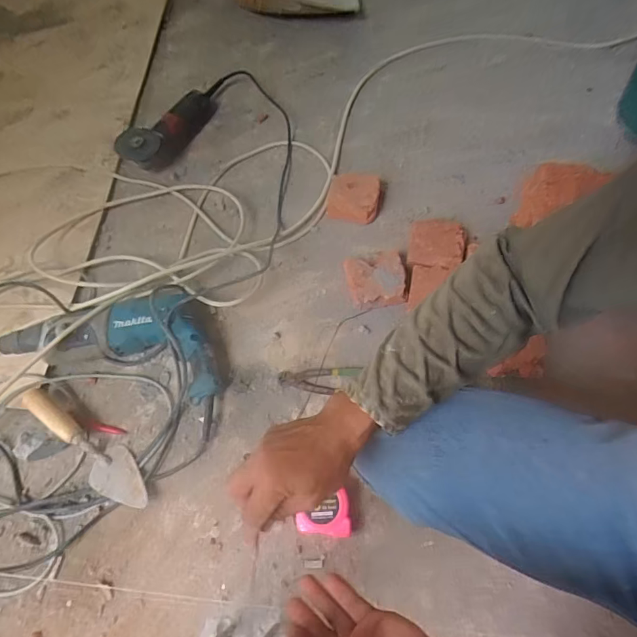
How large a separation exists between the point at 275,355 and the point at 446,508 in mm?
431

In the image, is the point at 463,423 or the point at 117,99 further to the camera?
the point at 117,99

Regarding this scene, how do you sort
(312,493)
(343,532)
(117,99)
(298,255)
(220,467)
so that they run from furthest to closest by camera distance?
(117,99) → (298,255) → (220,467) → (343,532) → (312,493)

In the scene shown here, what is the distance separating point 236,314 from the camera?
2.769ft

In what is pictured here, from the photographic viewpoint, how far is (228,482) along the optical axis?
0.408 m

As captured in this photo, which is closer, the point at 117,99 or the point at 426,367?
the point at 426,367

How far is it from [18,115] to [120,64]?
272 millimetres

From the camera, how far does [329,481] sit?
1.271ft

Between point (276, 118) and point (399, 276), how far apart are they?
49.8cm

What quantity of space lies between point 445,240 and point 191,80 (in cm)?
76.8

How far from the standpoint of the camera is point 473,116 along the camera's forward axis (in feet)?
3.529

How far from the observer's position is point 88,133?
3.284 feet

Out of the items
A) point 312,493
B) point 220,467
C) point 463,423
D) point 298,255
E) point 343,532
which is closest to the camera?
point 312,493

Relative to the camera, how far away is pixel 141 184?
94.5 centimetres

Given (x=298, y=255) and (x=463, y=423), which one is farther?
(x=298, y=255)

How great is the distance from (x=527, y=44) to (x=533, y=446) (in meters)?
1.181

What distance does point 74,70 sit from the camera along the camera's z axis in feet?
3.611

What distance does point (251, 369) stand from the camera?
79.6cm

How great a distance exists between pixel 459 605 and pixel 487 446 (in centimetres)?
35.8

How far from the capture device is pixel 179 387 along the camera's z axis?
2.518ft

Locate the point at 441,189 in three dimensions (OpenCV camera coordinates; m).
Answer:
(0.273, -0.287, 0.975)

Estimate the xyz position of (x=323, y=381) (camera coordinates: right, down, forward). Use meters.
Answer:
(0.009, 0.111, 0.777)

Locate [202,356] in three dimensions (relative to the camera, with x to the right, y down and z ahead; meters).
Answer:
(-0.202, 0.065, 0.760)
